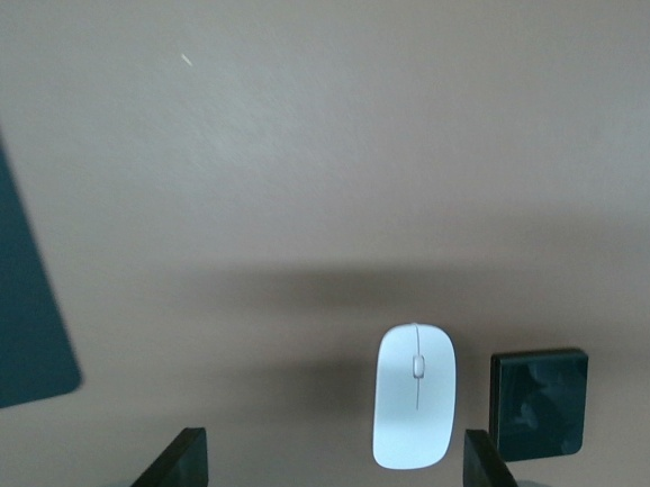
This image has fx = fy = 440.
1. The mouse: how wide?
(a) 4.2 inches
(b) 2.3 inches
(b) 2.3 inches
